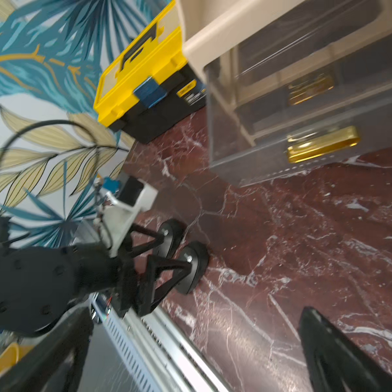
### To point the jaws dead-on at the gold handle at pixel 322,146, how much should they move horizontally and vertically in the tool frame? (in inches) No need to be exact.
right: 4 inches, then up: 2 inches

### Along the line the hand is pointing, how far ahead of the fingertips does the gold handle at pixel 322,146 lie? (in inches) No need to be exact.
4 inches

